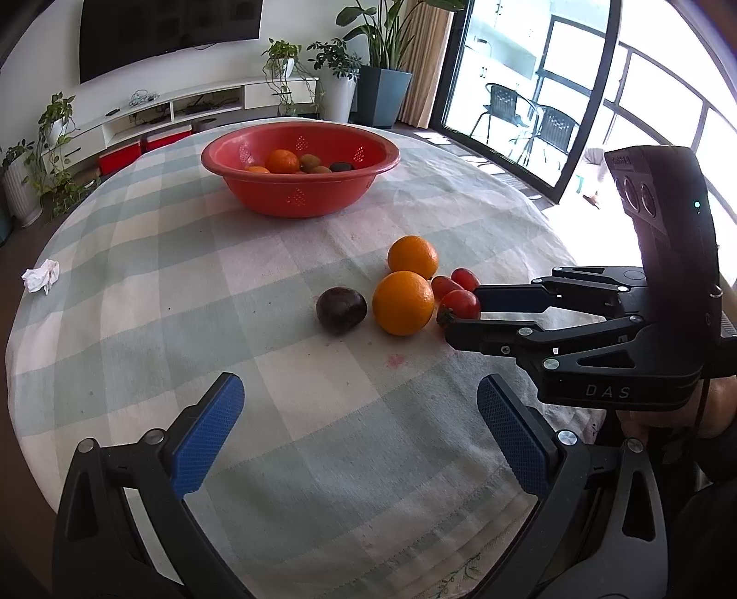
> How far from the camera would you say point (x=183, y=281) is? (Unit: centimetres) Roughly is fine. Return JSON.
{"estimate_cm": 18}
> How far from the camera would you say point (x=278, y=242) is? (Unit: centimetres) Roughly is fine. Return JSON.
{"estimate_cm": 23}
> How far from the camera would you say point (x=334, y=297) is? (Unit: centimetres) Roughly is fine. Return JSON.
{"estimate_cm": 17}
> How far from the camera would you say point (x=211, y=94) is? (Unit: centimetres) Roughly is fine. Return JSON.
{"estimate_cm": 146}
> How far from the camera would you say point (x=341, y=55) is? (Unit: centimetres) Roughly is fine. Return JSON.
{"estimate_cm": 152}
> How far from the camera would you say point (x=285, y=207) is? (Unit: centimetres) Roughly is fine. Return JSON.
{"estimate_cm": 22}
